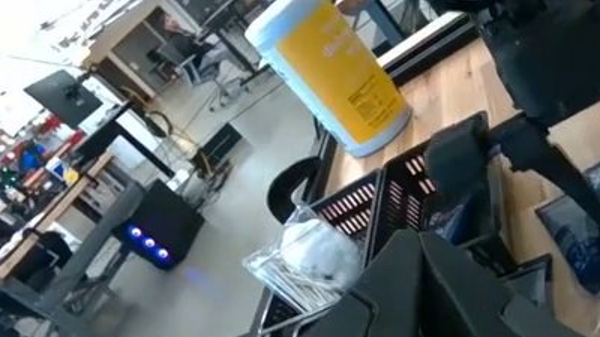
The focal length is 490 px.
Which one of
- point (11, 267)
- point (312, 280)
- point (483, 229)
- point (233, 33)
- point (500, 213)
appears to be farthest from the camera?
point (233, 33)

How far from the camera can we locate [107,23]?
5.392m

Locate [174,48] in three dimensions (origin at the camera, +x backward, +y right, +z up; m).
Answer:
(-5.652, -1.352, 1.322)

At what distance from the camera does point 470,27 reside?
661mm

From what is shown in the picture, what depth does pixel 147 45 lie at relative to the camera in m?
5.578

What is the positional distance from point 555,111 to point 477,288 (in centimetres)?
22.1

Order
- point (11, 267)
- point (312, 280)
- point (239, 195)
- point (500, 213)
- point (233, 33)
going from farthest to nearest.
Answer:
point (233, 33), point (239, 195), point (11, 267), point (312, 280), point (500, 213)

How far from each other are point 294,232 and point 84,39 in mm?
5495

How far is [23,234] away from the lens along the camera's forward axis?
3640 millimetres

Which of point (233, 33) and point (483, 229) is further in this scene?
point (233, 33)

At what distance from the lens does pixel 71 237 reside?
12.682 feet

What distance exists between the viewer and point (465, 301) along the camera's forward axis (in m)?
0.068

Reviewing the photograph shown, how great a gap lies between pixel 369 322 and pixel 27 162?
4.498 m

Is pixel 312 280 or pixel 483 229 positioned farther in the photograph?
pixel 312 280

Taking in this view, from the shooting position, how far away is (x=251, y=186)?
391.4 cm

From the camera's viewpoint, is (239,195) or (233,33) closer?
(239,195)

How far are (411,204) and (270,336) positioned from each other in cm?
17.6

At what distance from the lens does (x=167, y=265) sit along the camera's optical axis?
3.773m

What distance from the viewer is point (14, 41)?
500.8 cm

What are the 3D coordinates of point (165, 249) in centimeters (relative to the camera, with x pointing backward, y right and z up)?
(-374.9, -96.8, -59.9)

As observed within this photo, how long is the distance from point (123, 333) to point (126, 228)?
0.728 m

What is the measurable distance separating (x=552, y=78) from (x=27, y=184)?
4.230 m

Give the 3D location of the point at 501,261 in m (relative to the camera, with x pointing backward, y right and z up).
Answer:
(-0.320, 0.140, -0.065)
